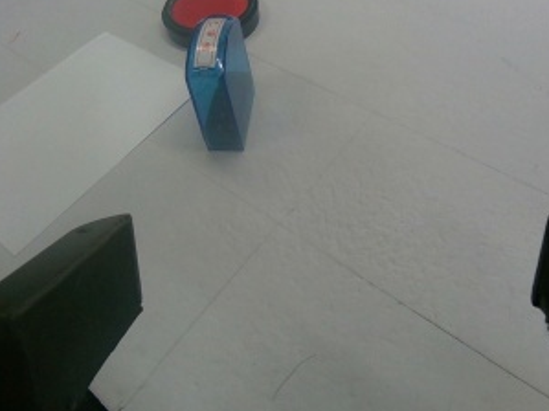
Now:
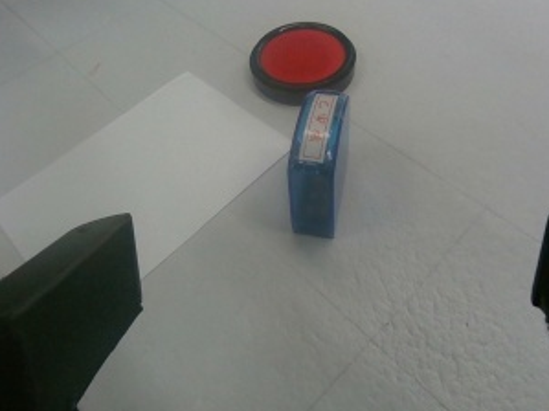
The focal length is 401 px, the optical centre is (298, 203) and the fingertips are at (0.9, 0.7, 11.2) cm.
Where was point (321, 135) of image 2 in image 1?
[211, 45]
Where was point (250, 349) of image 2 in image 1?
[173, 245]
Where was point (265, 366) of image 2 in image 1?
[187, 256]
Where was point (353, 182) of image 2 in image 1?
[260, 105]
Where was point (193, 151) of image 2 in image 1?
[114, 97]
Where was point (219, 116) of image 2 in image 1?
[137, 66]
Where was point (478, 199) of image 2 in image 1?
[367, 106]
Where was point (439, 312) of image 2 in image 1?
[336, 195]
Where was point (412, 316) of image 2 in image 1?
[313, 201]
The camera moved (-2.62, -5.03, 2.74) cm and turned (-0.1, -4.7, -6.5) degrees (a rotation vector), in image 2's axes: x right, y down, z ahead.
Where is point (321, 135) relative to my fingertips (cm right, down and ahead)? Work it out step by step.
Same point in image 1: (211, 45)
Lens distortion: small
Corrected for the turn = (211, 45) rotated by (0.1, 4.7, 6.5) degrees = (263, 39)
Parallax in y = 39 − 135 = -96 px
Pixels from centre = 39 − 203 = -164 px
Depth = (focal length × move down − pixels from centre × move ahead) ÷ parallax = (401 × (-5.03) − (-164) × 2.74) ÷ (-96) = (-2017.03 − (-449.36)) ÷ (-96) = -1567.67 ÷ (-96) = 16.3 cm
Right of the camera = (x − centre x) × depth ÷ focal length = (321 − 298) × 16.3 ÷ 401 = 0.9 cm
Down from the camera = (y − centre y) × depth ÷ focal length = (135 − 203) × 16.3 ÷ 401 = -2.8 cm
From the fingertips = (right, down, depth) − fingertips = (0.9, -2.8, 16.3) − (0.9, 0.7, 11.2) = (0.0, -3.5, 5.1) cm
Would the fingertips close on that exact spot? no
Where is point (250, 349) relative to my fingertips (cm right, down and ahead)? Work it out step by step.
Same point in image 1: (173, 245)
Lens distortion: small
Corrected for the turn = (173, 245) rotated by (0.1, 4.7, 6.5) degrees = (204, 231)
Parallax in y = 231 − 349 = -118 px
Pixels from centre = 231 − 203 = 28 px
Depth = (focal length × move down − pixels from centre × move ahead) ÷ parallax = (401 × (-5.03) − 28 × 2.74) ÷ (-118) = (-2017.03 − 76.72) ÷ (-118) = -2093.75 ÷ (-118) = 17.7 cm
Right of the camera = (x − centre x) × depth ÷ focal length = (250 − 298) × 17.7 ÷ 401 = -2.1 cm
Down from the camera = (y − centre y) × depth ÷ focal length = (349 − 203) × 17.7 ÷ 401 = 6.4 cm
From the fingertips = (right, down, depth) − fingertips = (-2.1, 6.4, 17.7) − (0.9, 0.7, 11.2) = (-3.0, 5.7, 6.5) cm
Would the fingertips close on that exact spot? no
